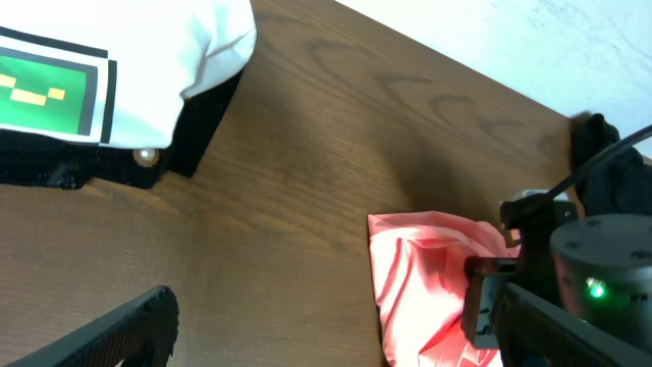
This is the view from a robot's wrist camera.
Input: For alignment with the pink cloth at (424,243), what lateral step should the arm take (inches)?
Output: 4.2 in right
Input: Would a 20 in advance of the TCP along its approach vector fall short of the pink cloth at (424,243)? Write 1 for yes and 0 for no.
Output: 0
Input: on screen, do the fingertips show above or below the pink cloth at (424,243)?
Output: below
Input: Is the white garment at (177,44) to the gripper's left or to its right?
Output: left
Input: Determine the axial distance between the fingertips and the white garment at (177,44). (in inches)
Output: 8.4 in
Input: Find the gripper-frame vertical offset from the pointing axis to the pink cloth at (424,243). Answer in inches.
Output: 5.9 in down
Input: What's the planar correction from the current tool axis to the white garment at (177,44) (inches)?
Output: 4.7 in left / 2.2 in up
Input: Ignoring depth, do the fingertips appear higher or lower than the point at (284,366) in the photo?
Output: higher
